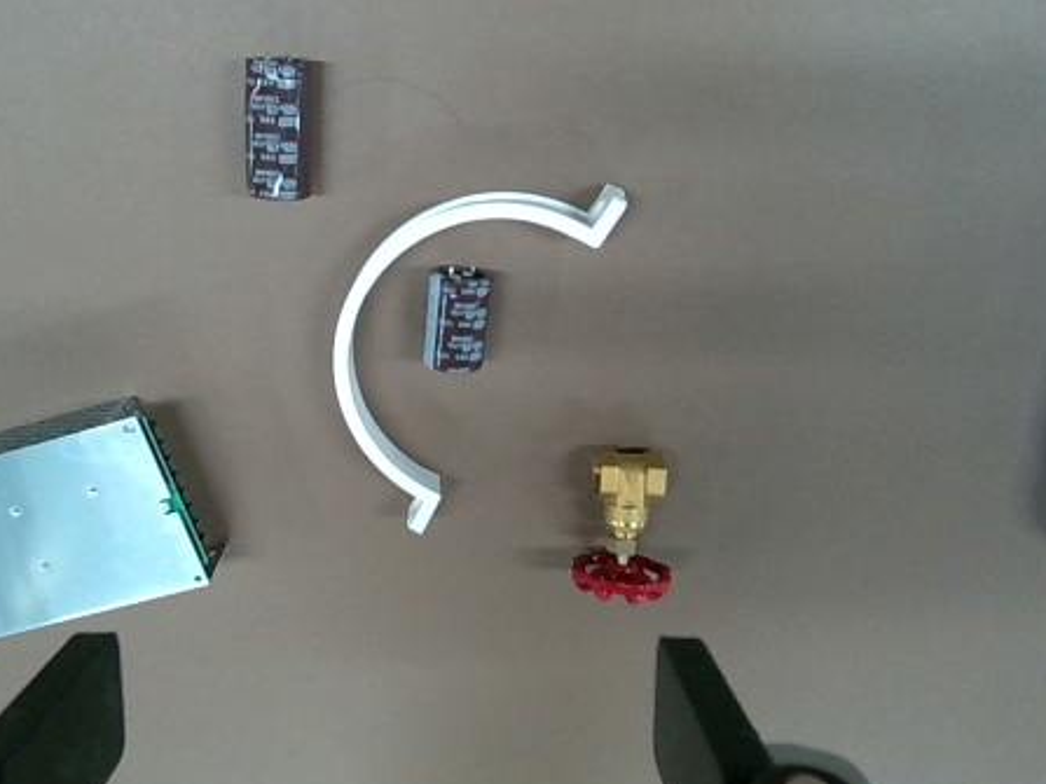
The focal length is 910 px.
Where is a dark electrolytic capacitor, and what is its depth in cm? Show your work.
Pixel: (455, 286)
Endpoints: (453, 373), (461, 268)
Apparent size = sqrt((461 - 453)**2 + (373 - 268)**2) = 105 px
Actual size ~ 5.0 cm
Distance from the camera = focal length * actual size / apparent size = 910 * 5.0 / 105 = 43.3 cm
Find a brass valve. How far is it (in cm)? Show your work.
Pixel: (628, 473)
Endpoints: (629, 448), (629, 555)
Apparent size = 555 - 448 = 107 px
Actual size ~ 5.6 cm
Distance from the camera = focal length * actual size / apparent size = 910 * 5.6 / 107 = 47.6 cm
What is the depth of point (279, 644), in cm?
52.0
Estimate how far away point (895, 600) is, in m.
0.510
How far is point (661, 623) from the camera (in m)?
0.515
